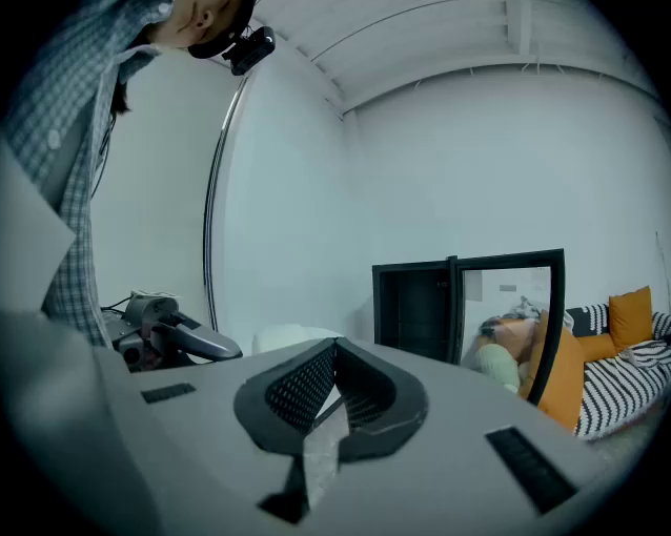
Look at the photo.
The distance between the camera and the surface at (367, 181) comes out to 121 centimeters.
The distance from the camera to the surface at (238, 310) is 55 centimeters.
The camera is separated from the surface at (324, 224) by 100 centimeters.
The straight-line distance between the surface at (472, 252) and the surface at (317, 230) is 99 centimeters.
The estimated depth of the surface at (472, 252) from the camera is 82 centimeters.
